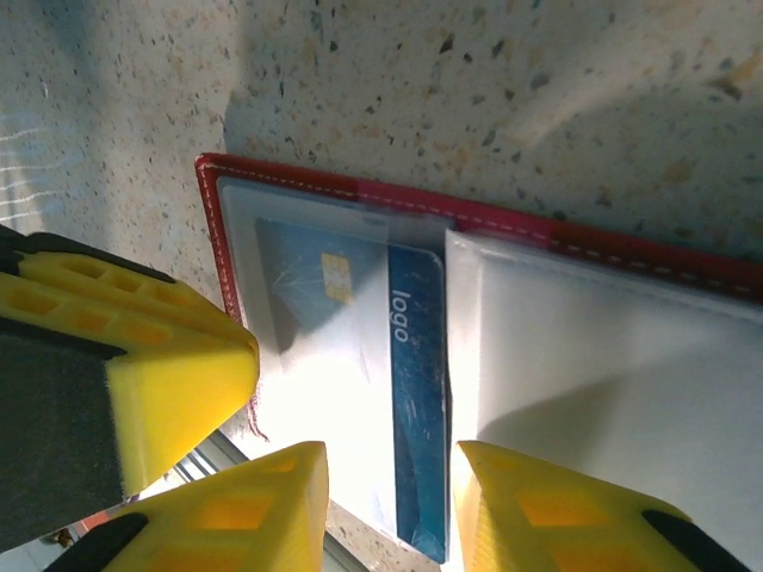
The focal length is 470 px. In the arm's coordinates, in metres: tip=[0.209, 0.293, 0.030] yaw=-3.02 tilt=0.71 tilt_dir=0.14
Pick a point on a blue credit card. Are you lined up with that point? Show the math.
Blue credit card: at (417, 395)
Spot straight below the gripper: (430, 427)
Gap right in the picture ≈ -0.003 m
Gap up in the picture ≈ 0.007 m
Picture right, in the arm's axes = (cos(yaw), sin(yaw)) = (cos(-3.02), sin(-3.02)) = (-0.993, -0.121)
Picture up, in the arm's axes = (-sin(yaw), cos(yaw)) = (0.121, -0.993)
Move = gap right × picture right + gap up × picture up = -0.003 × (-0.993, -0.121) + 0.007 × (0.121, -0.993) = (0.004, -0.007) m
Target = tip + move = (0.209, 0.293) + (0.004, -0.007) = (0.213, 0.286) m
Length of the move = √(0.004² + (-0.007)²) = 0.008 m
Lined up (within 0.02 m)? 0.008 < 0.02, so yes
